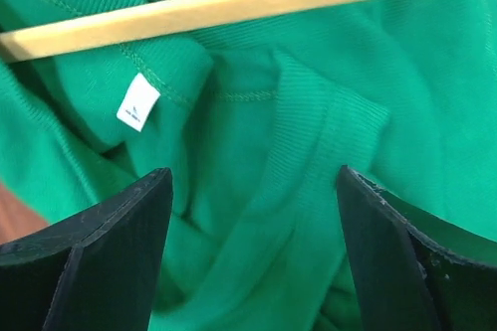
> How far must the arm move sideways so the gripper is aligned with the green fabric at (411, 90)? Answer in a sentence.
For the fingers to line up with the green fabric at (411, 90), the hand should shift 6.4 centimeters to the right.
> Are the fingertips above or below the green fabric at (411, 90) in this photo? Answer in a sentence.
In the photo, the fingertips are below the green fabric at (411, 90).
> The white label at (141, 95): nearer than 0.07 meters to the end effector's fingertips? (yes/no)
yes
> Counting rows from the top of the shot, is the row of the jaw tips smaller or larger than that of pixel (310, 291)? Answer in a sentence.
The row number is smaller for the jaw tips.
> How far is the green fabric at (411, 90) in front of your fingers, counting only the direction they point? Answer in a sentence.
Projected onto the approach axis, the distance from the fingertips to the green fabric at (411, 90) comes to 3.2 centimeters.
